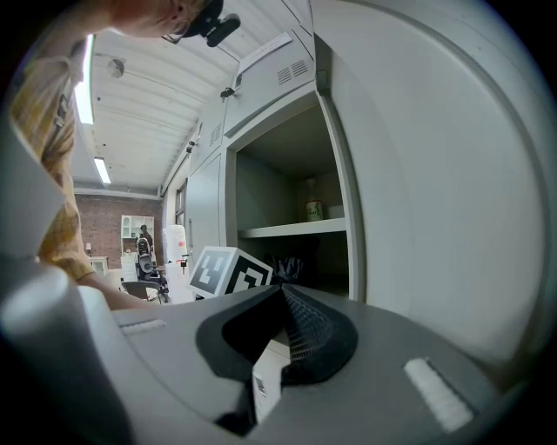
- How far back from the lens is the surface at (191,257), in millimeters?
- Approximately 411 millimeters.
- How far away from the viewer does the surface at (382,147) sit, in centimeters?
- It's about 10.0 centimeters away.
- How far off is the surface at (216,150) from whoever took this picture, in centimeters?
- It's about 33.0 centimeters away.
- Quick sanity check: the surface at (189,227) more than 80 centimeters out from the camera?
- no
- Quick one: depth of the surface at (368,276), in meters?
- Looks like 0.117 meters.
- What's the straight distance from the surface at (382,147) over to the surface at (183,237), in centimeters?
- I get 193.0 centimeters.
